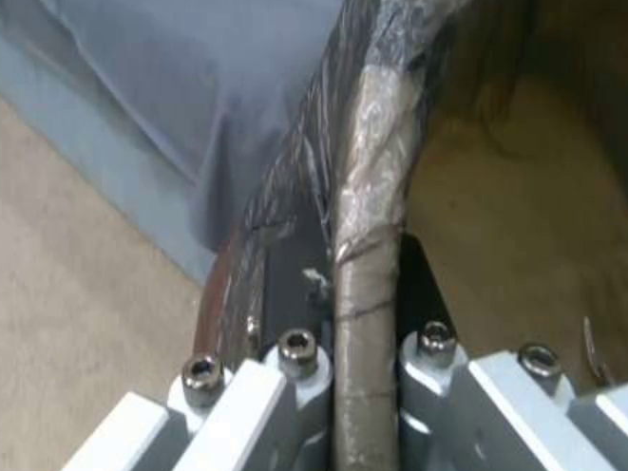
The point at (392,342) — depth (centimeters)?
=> 9 cm.
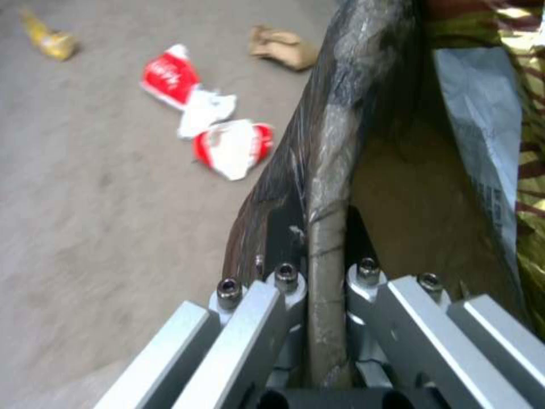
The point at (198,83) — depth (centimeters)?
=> 68 cm.
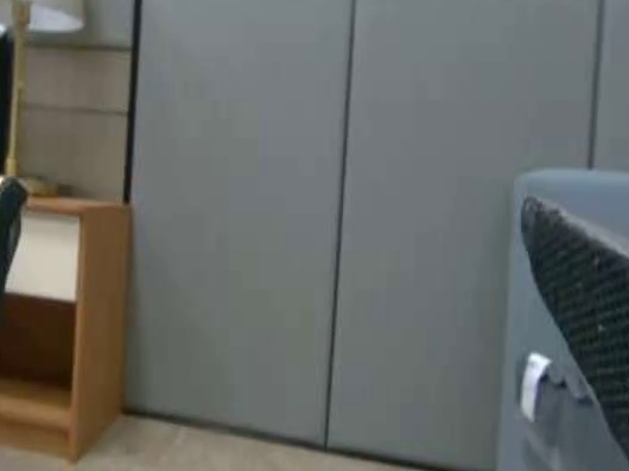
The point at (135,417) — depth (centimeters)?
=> 151 cm.
